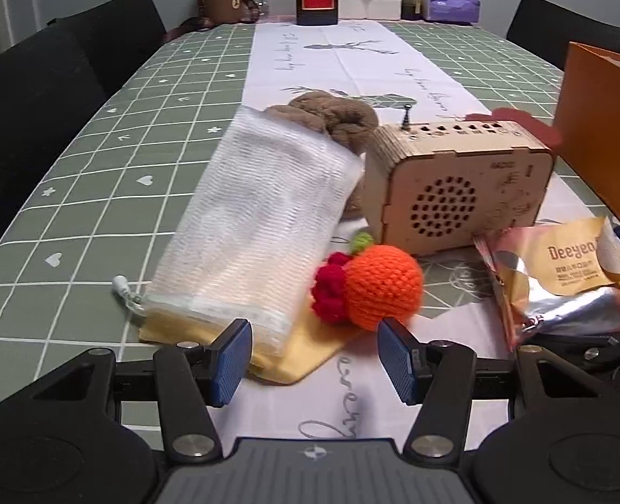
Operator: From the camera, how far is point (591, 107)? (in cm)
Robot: around 28.9 cm
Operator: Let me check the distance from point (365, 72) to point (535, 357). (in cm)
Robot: around 52.2 cm
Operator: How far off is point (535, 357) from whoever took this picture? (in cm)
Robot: around 8.8 cm
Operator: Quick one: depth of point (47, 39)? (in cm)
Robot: around 38.7 cm
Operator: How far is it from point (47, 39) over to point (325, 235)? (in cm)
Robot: around 46.0 cm
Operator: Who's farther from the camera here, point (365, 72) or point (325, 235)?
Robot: point (365, 72)
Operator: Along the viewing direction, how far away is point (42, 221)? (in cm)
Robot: around 28.0 cm
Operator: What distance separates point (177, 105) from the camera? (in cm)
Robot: around 44.6 cm
